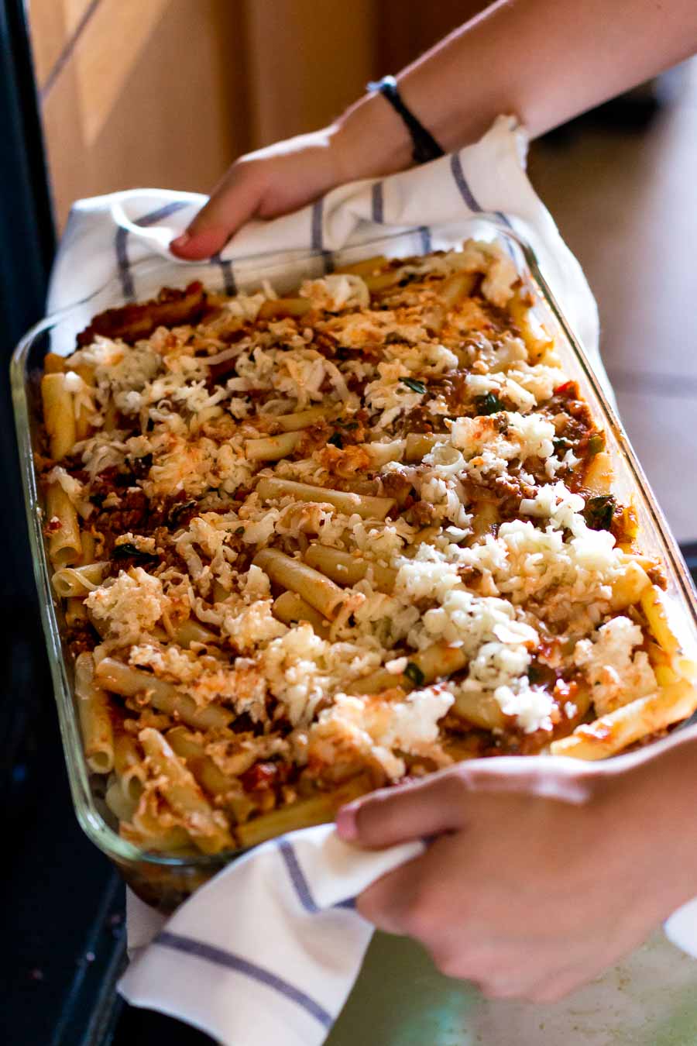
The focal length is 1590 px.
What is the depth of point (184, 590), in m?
0.679
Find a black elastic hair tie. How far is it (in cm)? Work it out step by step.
Location: (410, 122)
Edge pixels: (379, 80), (434, 159)
Apparent size = sqrt((434 - 379)^2 + (159 - 80)^2) = 96 px
Physical size: about 5.3 cm
Distance from the camera = focal length * physical size / apparent size = 1590 * 5.3 / 96 = 87.8 cm
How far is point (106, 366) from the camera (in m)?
0.796
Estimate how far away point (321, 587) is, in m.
0.665
